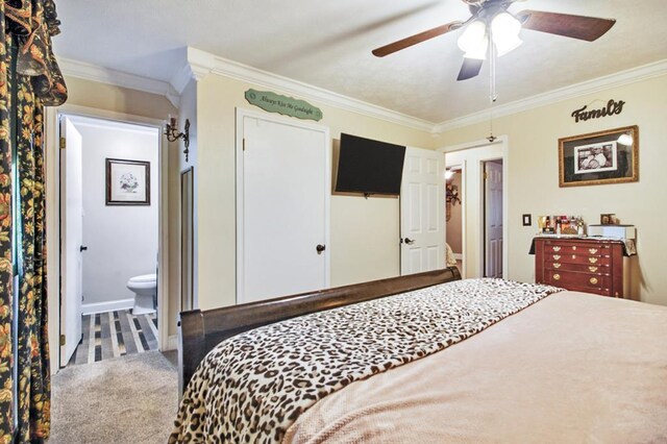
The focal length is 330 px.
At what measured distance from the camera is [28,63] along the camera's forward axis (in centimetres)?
137

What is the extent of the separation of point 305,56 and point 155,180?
3.23 meters

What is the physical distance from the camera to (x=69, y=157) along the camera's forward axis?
2764mm

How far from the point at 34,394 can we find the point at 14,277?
67 cm

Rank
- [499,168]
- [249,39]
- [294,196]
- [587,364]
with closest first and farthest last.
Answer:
[587,364] → [249,39] → [294,196] → [499,168]

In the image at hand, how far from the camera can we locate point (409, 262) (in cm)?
386

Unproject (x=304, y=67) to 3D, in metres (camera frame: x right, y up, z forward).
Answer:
(-0.23, 1.26, 2.70)

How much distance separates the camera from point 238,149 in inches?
105

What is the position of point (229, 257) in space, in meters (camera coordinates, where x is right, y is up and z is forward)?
(-0.82, -0.28, 2.62)

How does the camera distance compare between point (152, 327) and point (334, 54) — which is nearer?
point (334, 54)

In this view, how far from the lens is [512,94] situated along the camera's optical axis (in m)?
3.27

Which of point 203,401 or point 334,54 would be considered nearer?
point 203,401

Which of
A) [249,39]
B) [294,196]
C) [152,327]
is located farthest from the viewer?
[152,327]

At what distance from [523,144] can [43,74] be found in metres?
3.88

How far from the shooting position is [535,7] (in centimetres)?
196

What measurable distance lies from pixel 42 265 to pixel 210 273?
0.98 meters

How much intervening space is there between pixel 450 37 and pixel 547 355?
80.3 inches

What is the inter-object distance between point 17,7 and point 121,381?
7.63 ft

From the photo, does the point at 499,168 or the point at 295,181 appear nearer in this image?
the point at 295,181

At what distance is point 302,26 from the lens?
2.13 metres

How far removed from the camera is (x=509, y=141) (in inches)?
142

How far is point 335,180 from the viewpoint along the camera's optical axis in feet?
11.0

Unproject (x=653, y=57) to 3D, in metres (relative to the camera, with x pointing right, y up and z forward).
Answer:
(2.48, 1.27, 2.58)
